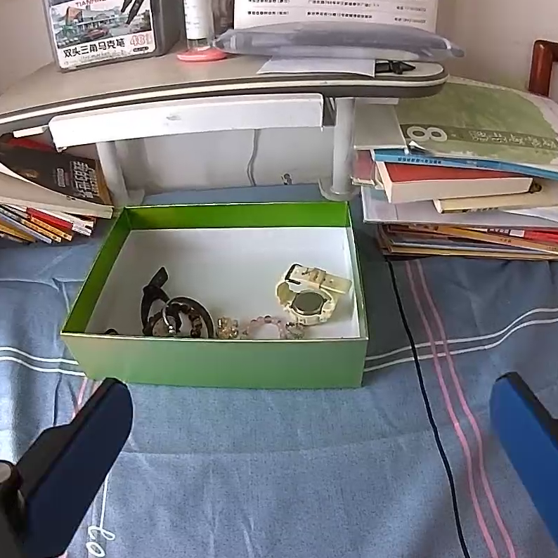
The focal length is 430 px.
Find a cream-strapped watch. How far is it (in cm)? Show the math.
Pixel: (310, 292)
Opposite edges: (277, 284), (335, 306)
Apparent span = √((335 - 277)² + (306 - 284)²) = 62 px
Actual span ≈ 6.5 cm
Distance from the camera = focal length × actual span / apparent span = 430 × 6.5 / 62 = 45.1 cm
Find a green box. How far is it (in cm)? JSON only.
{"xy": [228, 258], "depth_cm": 52.5}
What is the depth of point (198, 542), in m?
0.274
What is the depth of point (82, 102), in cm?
32.7
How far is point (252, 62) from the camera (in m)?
0.373
